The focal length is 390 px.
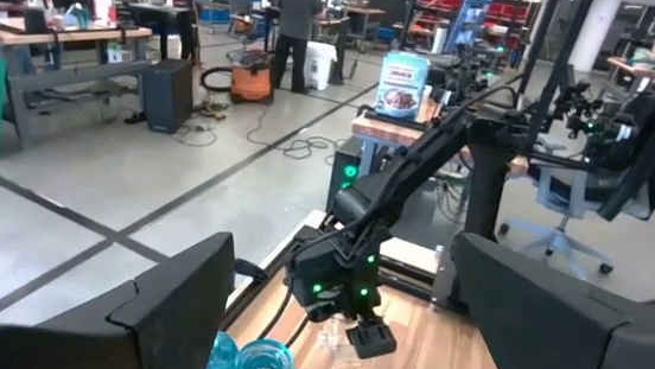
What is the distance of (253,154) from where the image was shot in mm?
3437

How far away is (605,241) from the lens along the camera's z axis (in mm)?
2834

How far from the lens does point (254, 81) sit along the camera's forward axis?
184.66 inches

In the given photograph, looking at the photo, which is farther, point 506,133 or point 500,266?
point 506,133

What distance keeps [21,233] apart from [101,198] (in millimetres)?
500

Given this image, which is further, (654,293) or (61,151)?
(61,151)

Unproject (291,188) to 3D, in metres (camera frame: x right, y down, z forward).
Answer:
(-0.283, 0.028, 2.990)

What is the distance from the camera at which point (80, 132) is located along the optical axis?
3317 mm

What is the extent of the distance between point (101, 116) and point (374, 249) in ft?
12.935

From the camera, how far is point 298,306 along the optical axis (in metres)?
0.725

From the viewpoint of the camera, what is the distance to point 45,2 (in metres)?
3.021

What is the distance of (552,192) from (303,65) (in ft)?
12.355

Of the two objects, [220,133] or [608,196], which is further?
[220,133]

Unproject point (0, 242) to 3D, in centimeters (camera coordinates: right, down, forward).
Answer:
(-173.7, 30.9, 196.9)

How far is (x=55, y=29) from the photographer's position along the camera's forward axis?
9.436 ft

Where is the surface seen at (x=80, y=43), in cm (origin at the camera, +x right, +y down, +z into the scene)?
(-211.2, -120.6, 318.5)

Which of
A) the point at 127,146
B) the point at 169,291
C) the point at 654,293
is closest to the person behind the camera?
the point at 169,291

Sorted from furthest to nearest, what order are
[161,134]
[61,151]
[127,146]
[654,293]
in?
[161,134]
[127,146]
[61,151]
[654,293]

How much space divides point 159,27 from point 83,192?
216.4cm

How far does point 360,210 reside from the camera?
1.587ft

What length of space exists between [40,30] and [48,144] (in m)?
0.871

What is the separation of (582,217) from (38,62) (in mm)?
3918

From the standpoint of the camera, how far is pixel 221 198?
2711mm
